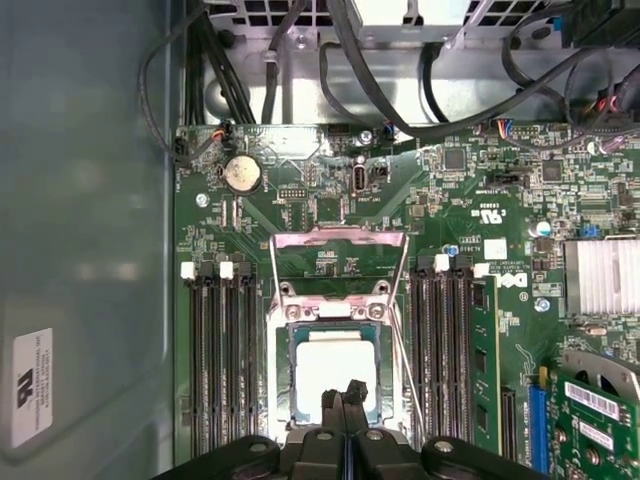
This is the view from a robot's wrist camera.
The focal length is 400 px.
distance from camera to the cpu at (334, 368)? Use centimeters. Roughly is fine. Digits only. 22
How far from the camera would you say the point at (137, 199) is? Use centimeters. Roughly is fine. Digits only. 19
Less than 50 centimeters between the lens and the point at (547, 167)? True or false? true
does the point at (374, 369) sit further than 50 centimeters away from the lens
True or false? false
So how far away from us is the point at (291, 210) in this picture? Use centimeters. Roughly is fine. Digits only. 23
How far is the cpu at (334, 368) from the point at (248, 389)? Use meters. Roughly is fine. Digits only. 0.05
